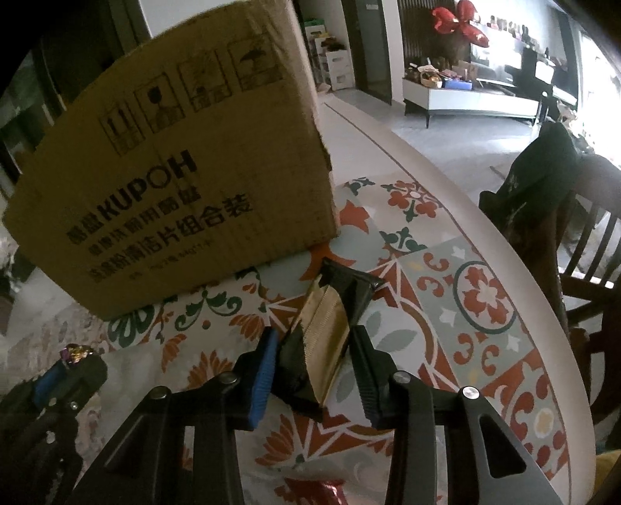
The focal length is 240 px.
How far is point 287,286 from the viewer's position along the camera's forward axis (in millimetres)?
155

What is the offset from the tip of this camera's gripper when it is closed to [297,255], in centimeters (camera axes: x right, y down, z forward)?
(-1.3, -4.5, 3.8)

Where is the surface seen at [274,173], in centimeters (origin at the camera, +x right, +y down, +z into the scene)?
(-2.0, -4.5, 10.9)

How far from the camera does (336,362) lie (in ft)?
0.363

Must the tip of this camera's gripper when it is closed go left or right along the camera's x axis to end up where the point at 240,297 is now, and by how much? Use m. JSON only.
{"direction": "left", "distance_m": 0.051}

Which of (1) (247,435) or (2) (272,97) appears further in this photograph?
(1) (247,435)

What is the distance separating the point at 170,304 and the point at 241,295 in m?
0.067

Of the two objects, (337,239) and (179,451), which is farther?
(337,239)

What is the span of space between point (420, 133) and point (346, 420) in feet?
6.813

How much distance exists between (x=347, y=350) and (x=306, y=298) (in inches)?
1.42

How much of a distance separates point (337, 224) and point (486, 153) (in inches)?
78.68

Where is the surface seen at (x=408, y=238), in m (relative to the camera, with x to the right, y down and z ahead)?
(0.066, -0.020, 0.159)

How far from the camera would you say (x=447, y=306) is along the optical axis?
0.126m

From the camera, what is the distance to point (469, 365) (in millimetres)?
105

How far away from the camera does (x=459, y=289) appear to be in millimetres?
130

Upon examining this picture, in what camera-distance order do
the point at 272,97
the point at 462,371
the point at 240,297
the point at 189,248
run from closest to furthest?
1. the point at 272,97
2. the point at 462,371
3. the point at 189,248
4. the point at 240,297

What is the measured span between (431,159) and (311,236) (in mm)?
1623

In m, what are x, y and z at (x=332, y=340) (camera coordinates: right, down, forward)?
(0.009, 0.036, 0.114)

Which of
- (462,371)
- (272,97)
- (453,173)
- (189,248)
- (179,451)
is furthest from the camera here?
(453,173)

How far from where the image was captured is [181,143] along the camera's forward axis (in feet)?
0.269

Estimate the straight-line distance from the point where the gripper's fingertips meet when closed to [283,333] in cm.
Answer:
2.2

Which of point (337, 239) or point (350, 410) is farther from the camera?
point (337, 239)

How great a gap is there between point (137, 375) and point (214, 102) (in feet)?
0.619

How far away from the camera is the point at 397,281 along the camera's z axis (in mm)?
143

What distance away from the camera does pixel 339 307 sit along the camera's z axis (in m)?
0.124

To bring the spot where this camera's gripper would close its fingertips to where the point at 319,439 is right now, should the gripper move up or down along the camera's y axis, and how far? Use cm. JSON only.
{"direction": "down", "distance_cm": 5.2}

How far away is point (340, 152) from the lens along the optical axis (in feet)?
0.776
